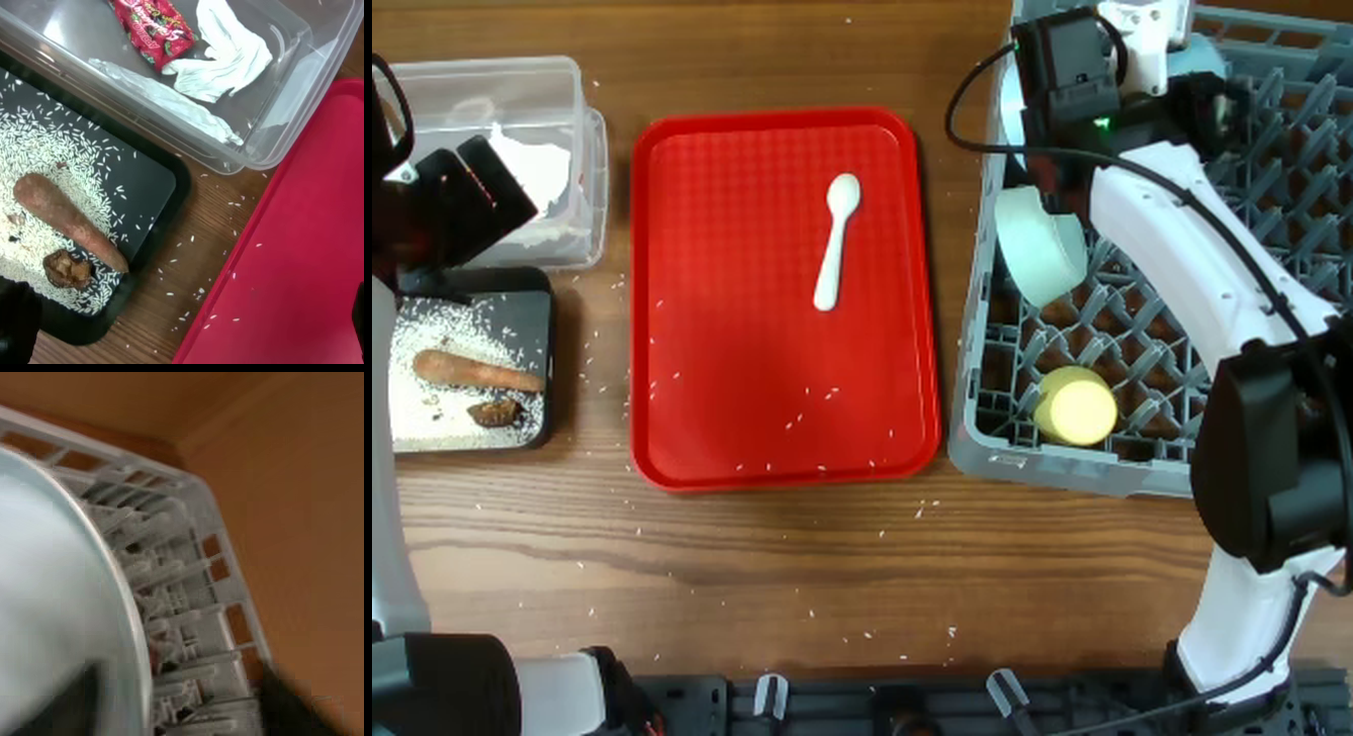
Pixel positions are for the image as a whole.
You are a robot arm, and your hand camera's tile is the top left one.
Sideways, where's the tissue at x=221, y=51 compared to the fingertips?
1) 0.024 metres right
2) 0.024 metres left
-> 1
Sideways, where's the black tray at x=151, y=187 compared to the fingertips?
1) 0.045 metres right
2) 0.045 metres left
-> 2
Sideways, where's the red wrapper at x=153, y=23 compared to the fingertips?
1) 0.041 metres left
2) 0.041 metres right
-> 1
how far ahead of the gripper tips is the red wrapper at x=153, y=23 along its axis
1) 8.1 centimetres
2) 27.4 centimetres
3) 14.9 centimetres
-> 2
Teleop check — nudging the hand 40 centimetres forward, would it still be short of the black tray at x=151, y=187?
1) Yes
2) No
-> 2
